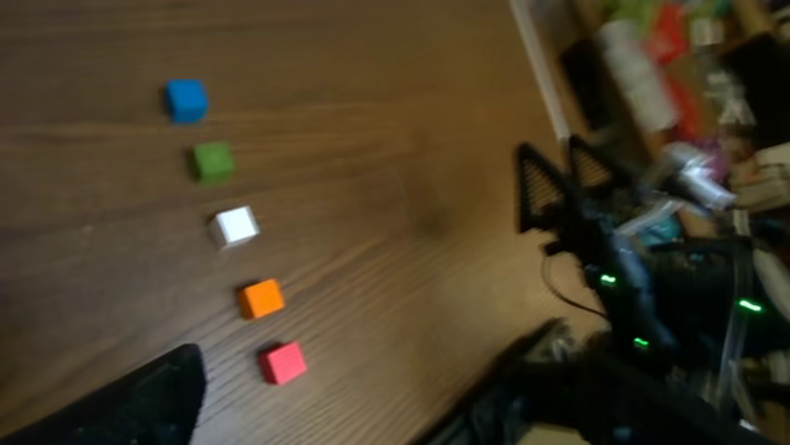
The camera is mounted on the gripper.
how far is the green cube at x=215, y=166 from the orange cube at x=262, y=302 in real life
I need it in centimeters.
12.7

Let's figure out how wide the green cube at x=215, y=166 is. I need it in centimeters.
3.2

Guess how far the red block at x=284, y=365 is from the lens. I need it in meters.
0.330

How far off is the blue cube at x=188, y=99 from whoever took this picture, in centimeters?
34.5

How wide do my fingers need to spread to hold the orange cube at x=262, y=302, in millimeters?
34

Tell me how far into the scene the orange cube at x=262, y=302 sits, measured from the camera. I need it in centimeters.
33.3

